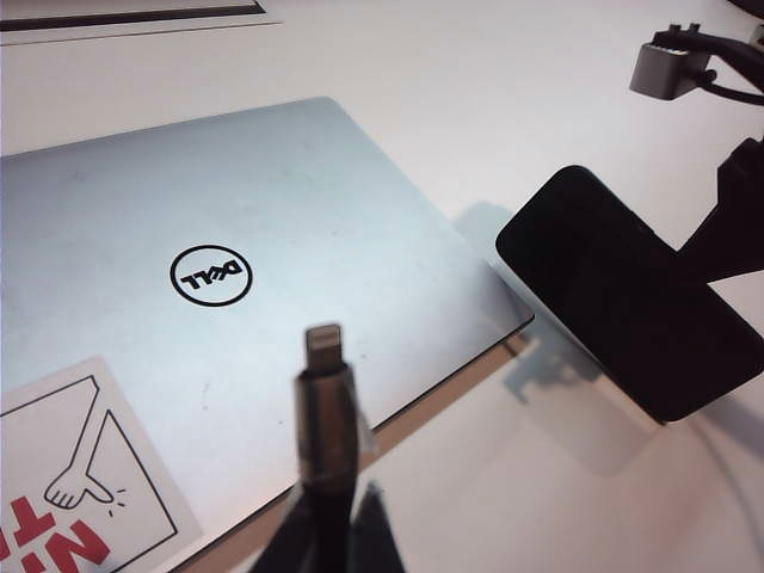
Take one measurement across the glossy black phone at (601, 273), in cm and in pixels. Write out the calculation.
Real size ~ 15.9 cm
Edges: (529, 201), (722, 394)
Size in the image = sqrt((722 - 529)**2 + (394 - 201)**2) = 273 px
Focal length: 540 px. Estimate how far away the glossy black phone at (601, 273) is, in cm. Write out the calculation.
Depth = focal length * real size / size in the image = 540 * 15.9 / 273 = 31.5 cm
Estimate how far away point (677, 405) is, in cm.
33.2
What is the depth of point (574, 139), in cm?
53.7
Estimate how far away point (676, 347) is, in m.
0.32
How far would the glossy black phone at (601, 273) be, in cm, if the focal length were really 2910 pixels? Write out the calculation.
Depth = focal length * real size / size in the image = 2910 * 15.9 / 273 = 169.5 cm
